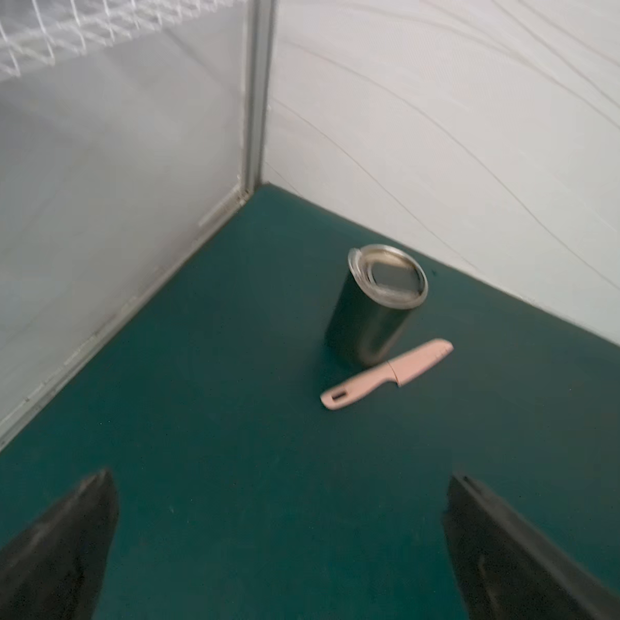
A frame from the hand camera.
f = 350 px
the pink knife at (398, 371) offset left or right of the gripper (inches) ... right: 6
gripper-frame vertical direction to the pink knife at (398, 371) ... down
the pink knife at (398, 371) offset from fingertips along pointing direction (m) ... 0.28
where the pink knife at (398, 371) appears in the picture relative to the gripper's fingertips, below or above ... above
